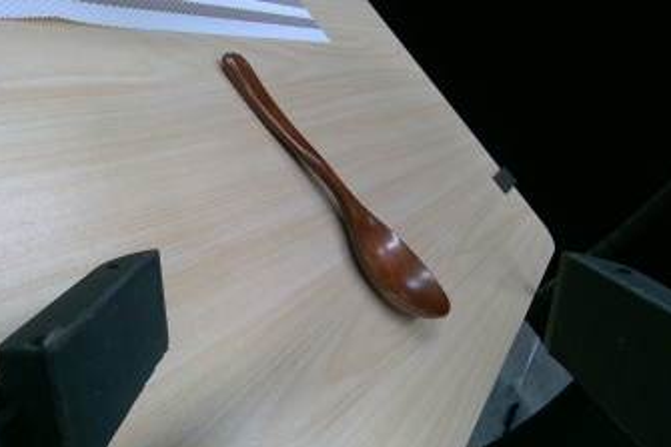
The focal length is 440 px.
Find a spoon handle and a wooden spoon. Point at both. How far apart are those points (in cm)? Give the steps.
Spoon handle: pixel (239, 75), depth ≈ 23.5 cm
Wooden spoon: pixel (401, 279), depth ≈ 21.4 cm
Difference in the image plane ≈ 13.8 cm
Depth difference = 23.5 − 21.4 = 2.1 cm
Total distance = √(difference in the image plane² + depth difference²) = √(13.8² + 2.1²) = 14.0 cm
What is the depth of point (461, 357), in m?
0.236
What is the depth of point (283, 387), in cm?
16.0
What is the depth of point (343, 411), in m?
0.170
